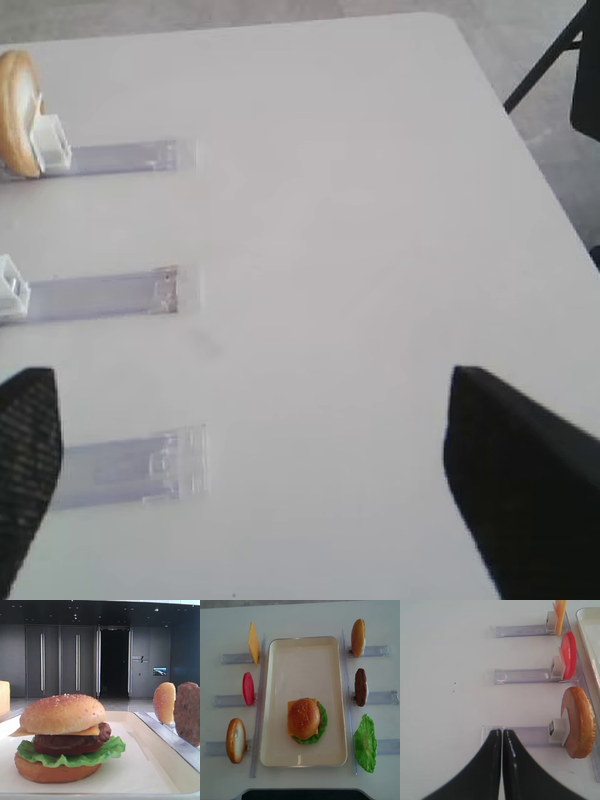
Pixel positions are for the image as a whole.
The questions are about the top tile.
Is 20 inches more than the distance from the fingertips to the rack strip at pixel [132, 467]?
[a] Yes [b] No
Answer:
[a]
